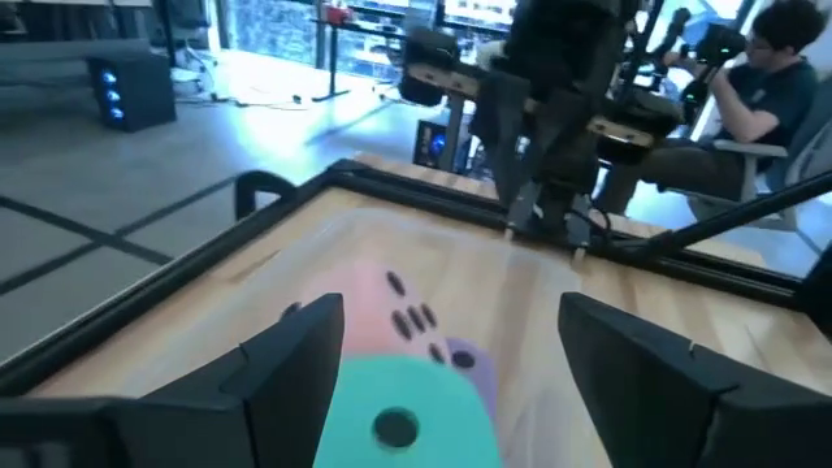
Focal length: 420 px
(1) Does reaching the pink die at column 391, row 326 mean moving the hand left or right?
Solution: Left, I think.
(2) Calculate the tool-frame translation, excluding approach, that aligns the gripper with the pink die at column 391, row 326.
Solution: Move the gripper 0.9 inches left and 2.3 inches down.
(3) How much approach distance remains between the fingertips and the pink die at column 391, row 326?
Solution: Close to 3.3 inches.
